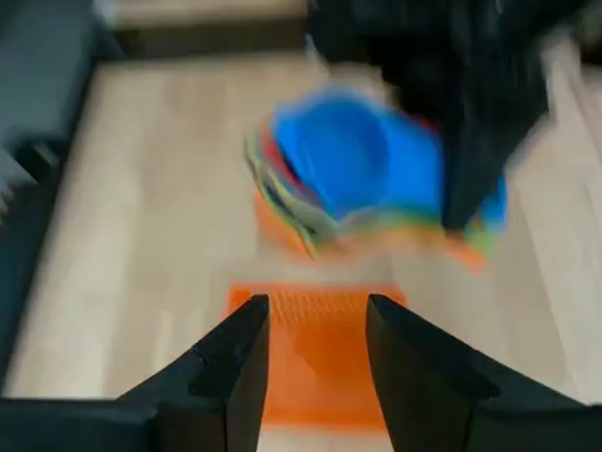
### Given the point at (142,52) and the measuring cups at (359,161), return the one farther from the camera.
point at (142,52)

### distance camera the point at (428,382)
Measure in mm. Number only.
72

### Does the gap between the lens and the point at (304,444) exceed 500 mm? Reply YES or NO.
NO

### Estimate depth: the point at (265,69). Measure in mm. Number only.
587

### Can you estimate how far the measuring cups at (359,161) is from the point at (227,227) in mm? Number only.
277

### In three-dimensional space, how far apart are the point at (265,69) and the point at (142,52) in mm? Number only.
181

